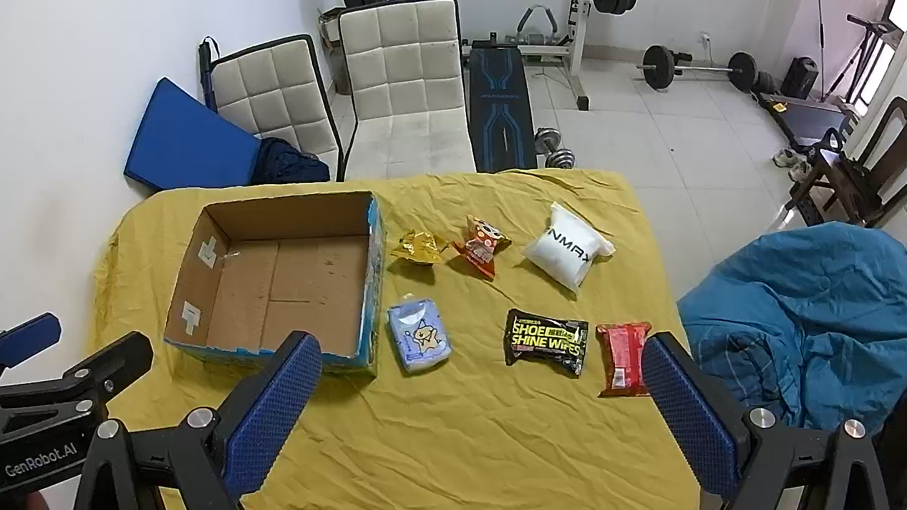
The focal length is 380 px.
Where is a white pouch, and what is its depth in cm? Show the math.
Pixel: (565, 249)
Endpoints: (549, 274), (586, 223)
Span in pixels = √((586 - 549)² + (274 - 223)²) = 63 px
Real span ≈ 10.4 cm
Depth = focal length × real span / span in pixels = 380 × 10.4 / 63 = 62.7 cm
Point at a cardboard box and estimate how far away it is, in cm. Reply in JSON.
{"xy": [267, 269], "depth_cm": 59.6}
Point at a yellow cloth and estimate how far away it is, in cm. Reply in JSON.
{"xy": [520, 469], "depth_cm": 42.6}
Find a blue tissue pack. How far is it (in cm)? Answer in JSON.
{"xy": [420, 336], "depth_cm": 52.5}
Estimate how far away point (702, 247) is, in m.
1.48
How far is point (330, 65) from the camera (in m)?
2.06
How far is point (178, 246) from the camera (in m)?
0.62
